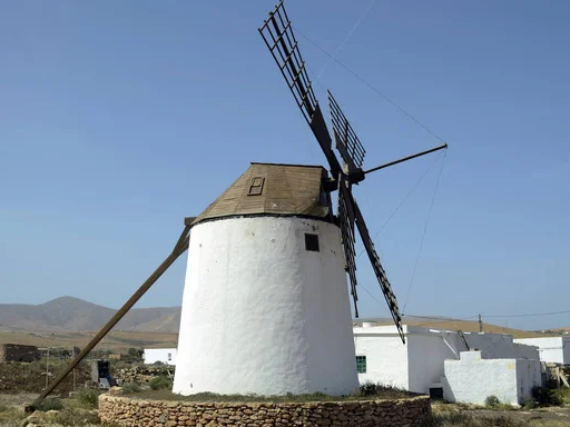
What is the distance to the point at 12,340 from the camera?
77.6 meters

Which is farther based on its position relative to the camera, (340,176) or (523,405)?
(523,405)

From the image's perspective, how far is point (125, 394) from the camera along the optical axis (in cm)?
1633

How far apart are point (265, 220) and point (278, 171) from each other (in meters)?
2.02

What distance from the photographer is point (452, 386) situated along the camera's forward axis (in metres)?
25.1

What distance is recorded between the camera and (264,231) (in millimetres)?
15299

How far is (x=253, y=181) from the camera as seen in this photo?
1666 cm

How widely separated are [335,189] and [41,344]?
66.3 metres

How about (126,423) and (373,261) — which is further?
(373,261)

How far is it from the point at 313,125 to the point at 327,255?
3347mm

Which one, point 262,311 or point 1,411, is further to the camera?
point 1,411

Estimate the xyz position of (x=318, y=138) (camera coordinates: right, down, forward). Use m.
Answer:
(0.86, -1.91, 17.05)

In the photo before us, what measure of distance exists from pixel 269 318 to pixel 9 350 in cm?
2988

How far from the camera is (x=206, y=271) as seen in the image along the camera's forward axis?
1552 centimetres

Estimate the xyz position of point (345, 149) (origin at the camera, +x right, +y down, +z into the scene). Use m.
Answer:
(1.62, -1.71, 17.98)

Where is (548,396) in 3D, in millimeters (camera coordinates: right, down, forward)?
(10111, 7036, 25995)

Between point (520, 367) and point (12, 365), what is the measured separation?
25.7 meters

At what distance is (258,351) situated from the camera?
47.9 feet

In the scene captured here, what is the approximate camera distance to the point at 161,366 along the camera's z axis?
123 feet

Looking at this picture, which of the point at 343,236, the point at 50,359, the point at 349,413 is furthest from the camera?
the point at 50,359

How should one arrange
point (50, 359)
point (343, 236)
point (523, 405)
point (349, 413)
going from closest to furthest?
point (349, 413), point (343, 236), point (523, 405), point (50, 359)

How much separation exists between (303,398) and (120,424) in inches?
162

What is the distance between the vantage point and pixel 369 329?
26.0 meters
